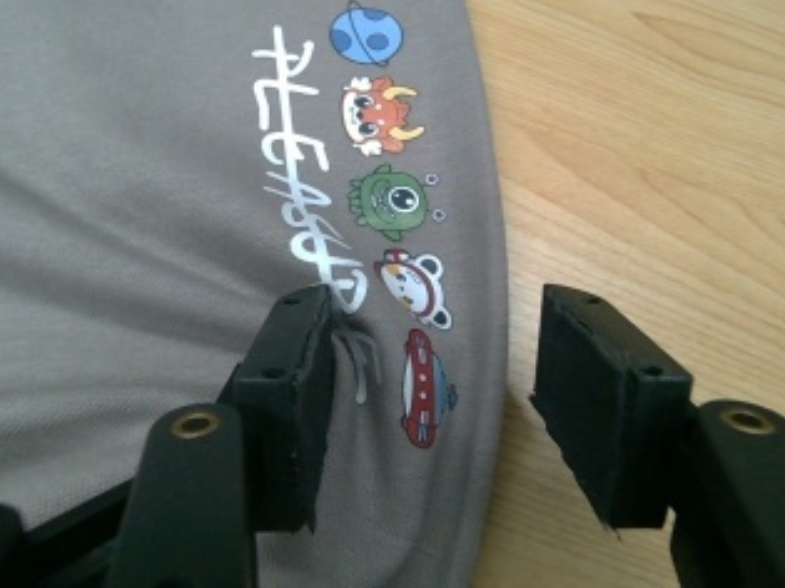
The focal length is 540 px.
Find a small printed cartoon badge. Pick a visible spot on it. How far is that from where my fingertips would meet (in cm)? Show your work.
Where the fingertips would meet: pixel (432, 330), depth ≈ 11.2 cm
Small printed cartoon badge: pixel (412, 275), depth ≈ 10.2 cm
Ahead = object depth − fingertip depth = 10.2 − 11.2 = -1.0 cm
Right of the fingertips ≈ -0.5 cm
Down from the fingertips ≈ -1.1 cm
Distance = √(ahead² + right² + down²) = √((-1.0)² + (-0.5)² + (-1.1)²) = 1.6 cm
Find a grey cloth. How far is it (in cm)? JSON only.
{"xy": [128, 170], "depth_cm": 10.4}
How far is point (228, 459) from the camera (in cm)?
6.1
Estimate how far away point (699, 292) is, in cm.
13.4
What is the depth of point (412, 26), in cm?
14.0
